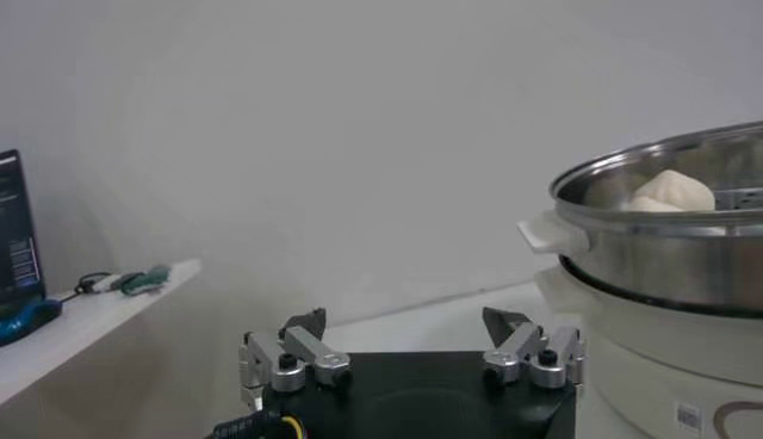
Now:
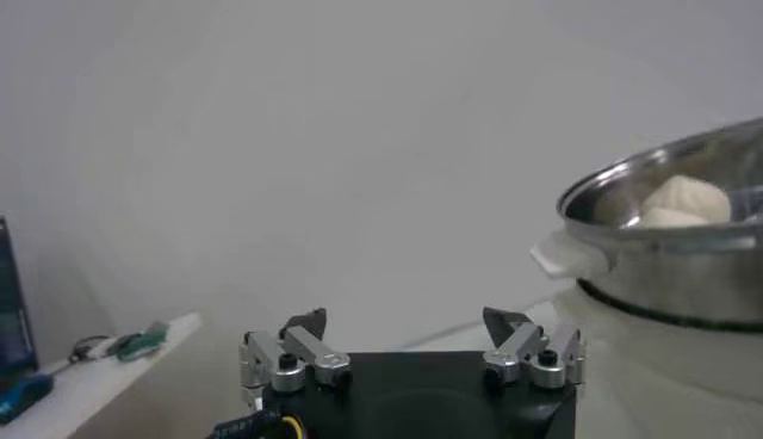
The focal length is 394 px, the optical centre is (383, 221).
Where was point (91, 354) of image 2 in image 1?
[95, 288]
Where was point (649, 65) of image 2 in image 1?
[662, 59]
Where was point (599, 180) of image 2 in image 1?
[594, 168]
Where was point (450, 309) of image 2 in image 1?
[440, 279]
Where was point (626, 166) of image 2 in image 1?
[622, 157]
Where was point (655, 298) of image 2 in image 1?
[627, 278]
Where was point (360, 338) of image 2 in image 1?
[351, 298]
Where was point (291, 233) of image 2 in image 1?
[294, 191]
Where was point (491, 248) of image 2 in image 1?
[486, 225]
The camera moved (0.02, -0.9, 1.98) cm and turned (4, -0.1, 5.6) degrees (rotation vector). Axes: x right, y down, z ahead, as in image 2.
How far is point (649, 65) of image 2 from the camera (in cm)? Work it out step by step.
In image 1: (662, 59)
Lens distortion: small
With the camera's turn undone = (662, 59) rotated by (-4, 0.1, -5.6) degrees = (640, 65)
Disparity in x = 640 − 649 = -9 px, too small to triangulate
Estimated depth ≈ 59.2 cm
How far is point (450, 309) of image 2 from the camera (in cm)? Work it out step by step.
In image 1: (440, 279)
Lens distortion: small
With the camera's turn undone = (440, 279) rotated by (-4, 0.1, -5.6) degrees = (448, 301)
Disparity in y = 301 − 309 = -8 px, too small to triangulate
Estimated depth ≈ 67.8 cm
